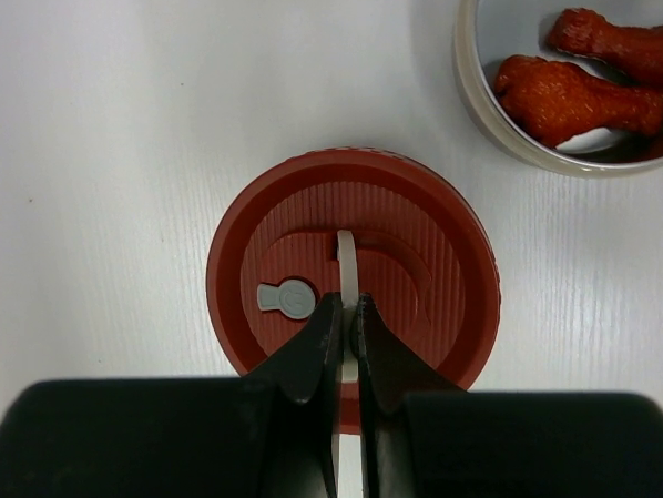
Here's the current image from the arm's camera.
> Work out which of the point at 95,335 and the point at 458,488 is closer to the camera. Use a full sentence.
Comparing the point at 95,335 with the point at 458,488, the nearer to the camera is the point at 458,488.
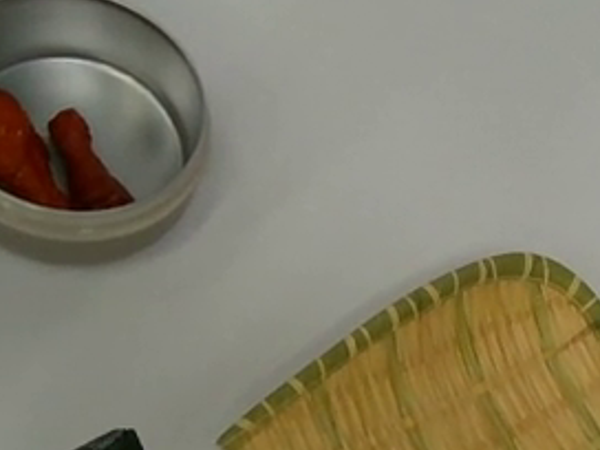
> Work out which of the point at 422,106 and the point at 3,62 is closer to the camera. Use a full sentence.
Comparing the point at 422,106 with the point at 3,62, the nearer to the camera is the point at 3,62.
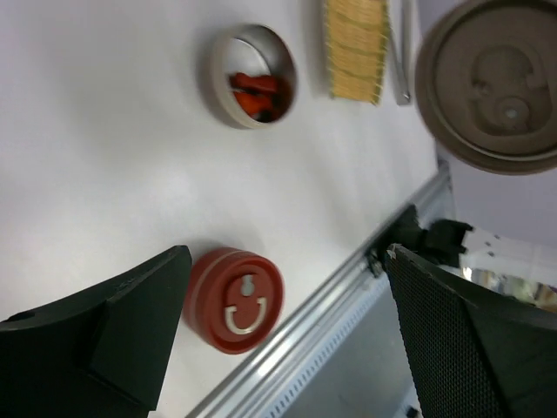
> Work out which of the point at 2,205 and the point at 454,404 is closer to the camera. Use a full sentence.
Comparing the point at 2,205 with the point at 454,404, the nearer to the camera is the point at 454,404.
